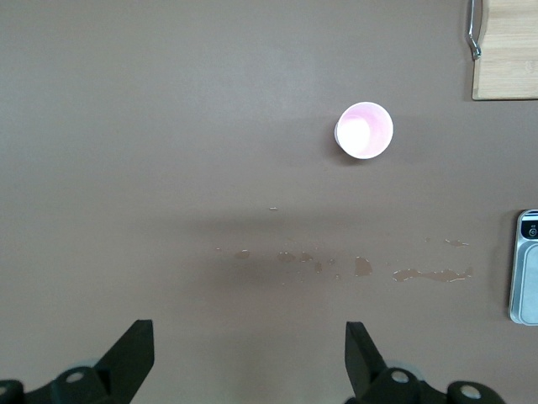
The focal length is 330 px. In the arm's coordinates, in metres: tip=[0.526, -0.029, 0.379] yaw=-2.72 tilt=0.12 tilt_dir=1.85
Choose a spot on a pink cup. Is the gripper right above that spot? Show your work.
Pink cup: pixel (365, 128)
Where the gripper would land: (269, 194)
Error right in the picture ≈ 0.152 m
Error up in the picture ≈ 0.104 m
Picture right, in the arm's axes = (cos(yaw), sin(yaw)) = (cos(-2.72), sin(-2.72)) = (-0.912, -0.409)
Picture up, in the arm's axes = (-sin(yaw), cos(yaw)) = (0.409, -0.912)
Move = error right × picture right + error up × picture up = 0.152 × (-0.912, -0.409) + 0.104 × (0.409, -0.912) = (-0.096, -0.157) m
Goal = tip + move = (0.526, -0.029) + (-0.096, -0.157) = (0.430, -0.186) m
Length of the move = √((-0.096)² + (-0.157)²) = 0.184 m
Lined up (within 0.02 m)? 0.184 ≥ 0.02, so no
